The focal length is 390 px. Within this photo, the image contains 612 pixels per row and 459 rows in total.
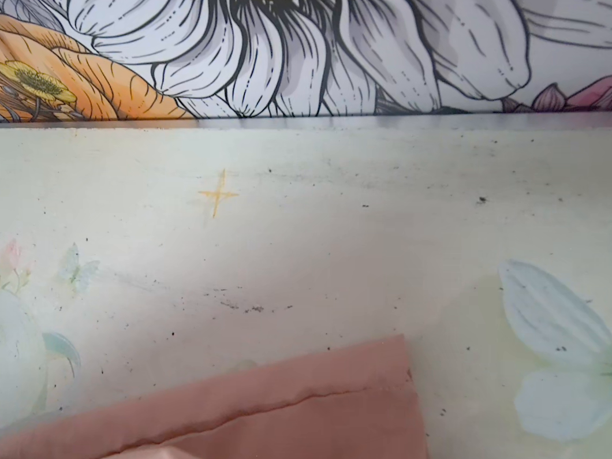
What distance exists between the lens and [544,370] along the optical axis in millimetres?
209

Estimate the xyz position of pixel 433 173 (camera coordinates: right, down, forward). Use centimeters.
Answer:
(7.4, -2.9, 25.5)

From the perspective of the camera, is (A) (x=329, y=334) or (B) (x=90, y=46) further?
(B) (x=90, y=46)

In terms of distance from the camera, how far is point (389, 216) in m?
0.255

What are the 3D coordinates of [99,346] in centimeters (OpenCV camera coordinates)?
(-16.8, 8.9, 28.5)

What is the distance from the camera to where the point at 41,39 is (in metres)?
0.276

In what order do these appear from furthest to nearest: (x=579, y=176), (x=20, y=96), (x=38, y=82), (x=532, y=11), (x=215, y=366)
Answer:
(x=20, y=96)
(x=38, y=82)
(x=215, y=366)
(x=579, y=176)
(x=532, y=11)

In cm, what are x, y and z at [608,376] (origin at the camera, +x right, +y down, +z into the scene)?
(14.2, 6.7, 20.3)

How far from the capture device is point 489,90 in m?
0.259

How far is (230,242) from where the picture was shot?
0.280m

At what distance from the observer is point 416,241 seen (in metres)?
0.245

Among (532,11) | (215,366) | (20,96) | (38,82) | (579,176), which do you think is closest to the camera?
(532,11)

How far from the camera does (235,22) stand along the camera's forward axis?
0.765 feet

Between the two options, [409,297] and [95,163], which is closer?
[409,297]

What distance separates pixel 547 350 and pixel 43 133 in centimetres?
44.9

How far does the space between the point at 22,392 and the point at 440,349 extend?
337mm

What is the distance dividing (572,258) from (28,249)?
0.418 m

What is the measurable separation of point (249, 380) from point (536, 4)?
22.8cm

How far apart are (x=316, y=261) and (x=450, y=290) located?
80 mm

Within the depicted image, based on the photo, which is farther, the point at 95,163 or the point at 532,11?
the point at 95,163

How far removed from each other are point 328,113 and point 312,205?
74mm

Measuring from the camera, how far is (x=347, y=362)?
0.227 m

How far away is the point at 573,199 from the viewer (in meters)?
0.231
